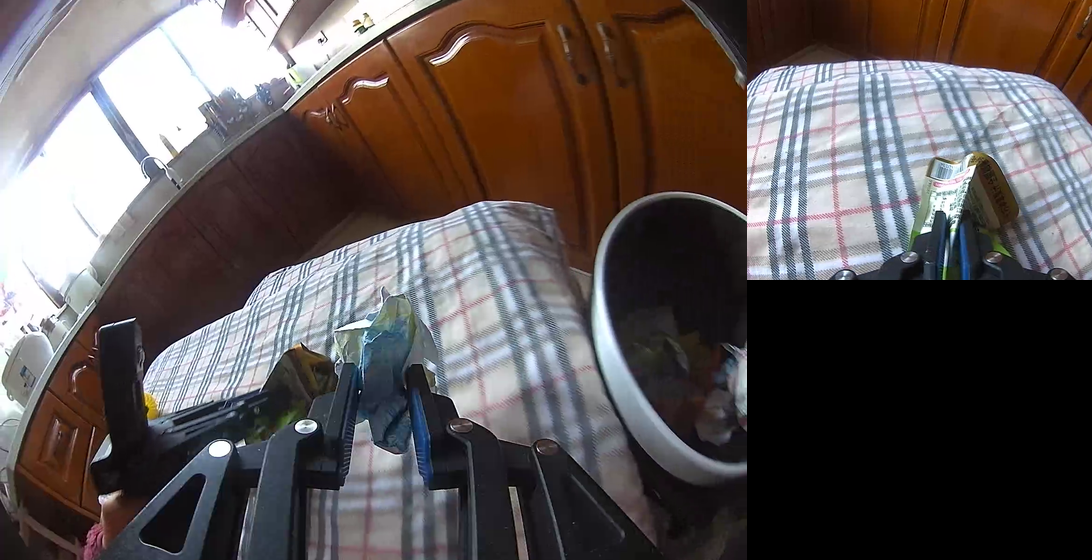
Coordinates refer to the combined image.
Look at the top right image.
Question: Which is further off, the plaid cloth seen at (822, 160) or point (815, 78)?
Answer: point (815, 78)

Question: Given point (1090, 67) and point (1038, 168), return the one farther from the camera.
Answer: point (1090, 67)

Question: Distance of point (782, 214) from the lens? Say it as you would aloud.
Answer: twelve centimetres

